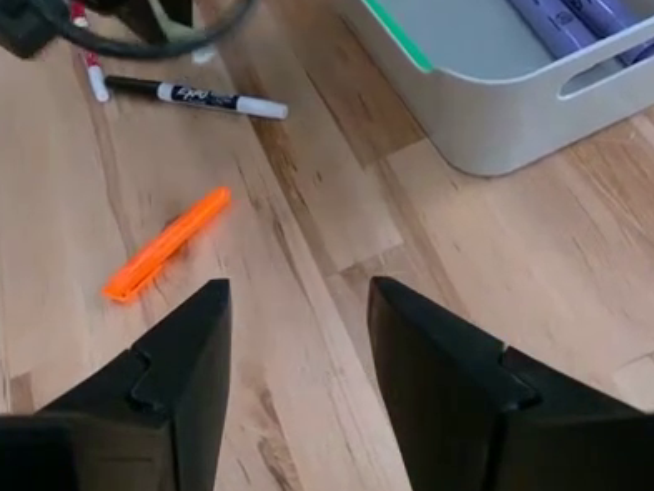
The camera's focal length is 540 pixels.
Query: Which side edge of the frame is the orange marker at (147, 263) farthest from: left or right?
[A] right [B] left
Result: A
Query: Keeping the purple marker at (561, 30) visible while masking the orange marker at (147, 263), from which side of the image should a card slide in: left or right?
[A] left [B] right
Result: A
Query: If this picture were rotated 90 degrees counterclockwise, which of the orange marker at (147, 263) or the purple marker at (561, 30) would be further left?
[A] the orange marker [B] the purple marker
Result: B
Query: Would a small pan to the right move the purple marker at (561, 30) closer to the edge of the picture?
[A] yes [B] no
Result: B
